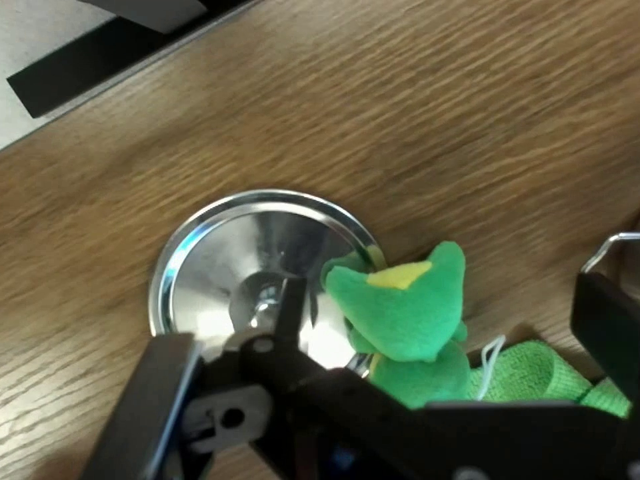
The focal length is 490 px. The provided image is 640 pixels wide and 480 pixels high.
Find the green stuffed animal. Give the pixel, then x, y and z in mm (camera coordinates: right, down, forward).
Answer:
[405,317], at (29, 26, 164)

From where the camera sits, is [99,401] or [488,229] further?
[99,401]

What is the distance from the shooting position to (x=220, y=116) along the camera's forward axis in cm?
18.8

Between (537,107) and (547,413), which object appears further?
(537,107)

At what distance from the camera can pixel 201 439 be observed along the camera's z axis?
0.10 meters

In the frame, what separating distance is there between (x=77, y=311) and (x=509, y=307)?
184 mm

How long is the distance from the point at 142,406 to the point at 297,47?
0.14 m

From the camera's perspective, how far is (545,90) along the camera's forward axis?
186 millimetres

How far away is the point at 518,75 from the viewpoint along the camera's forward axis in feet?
0.60

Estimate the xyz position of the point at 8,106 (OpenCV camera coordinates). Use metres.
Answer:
(-0.482, -0.208, 0.810)

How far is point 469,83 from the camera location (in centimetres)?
18.5

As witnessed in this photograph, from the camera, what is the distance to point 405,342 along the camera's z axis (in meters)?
0.17

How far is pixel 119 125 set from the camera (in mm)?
189

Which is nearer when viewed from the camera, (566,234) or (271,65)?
(271,65)

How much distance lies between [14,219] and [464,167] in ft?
0.58

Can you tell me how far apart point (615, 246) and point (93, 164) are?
21.6cm

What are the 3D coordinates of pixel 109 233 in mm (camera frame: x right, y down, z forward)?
(-82, -2, 202)

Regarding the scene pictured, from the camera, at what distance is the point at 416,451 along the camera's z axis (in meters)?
0.07
